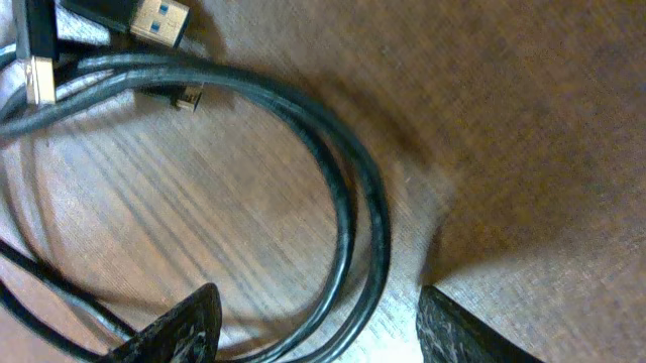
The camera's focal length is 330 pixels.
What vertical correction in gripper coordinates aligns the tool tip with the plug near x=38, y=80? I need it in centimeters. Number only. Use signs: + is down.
-5.8
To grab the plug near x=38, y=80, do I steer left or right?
left
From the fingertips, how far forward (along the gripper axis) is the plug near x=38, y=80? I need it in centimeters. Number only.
3.1
